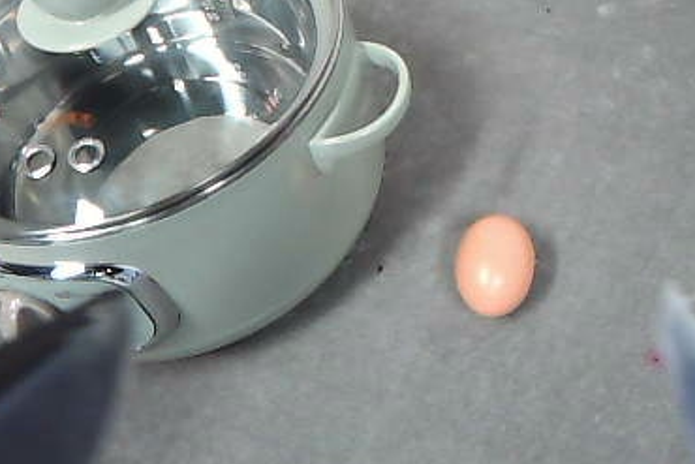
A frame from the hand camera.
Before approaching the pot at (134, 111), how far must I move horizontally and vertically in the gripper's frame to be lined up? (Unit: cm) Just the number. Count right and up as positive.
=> [-17.4, -9.8]
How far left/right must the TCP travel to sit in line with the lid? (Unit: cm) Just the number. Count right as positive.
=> -17.9
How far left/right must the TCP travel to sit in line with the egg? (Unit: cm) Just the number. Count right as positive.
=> +4.1
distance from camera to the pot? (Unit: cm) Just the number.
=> 52.4
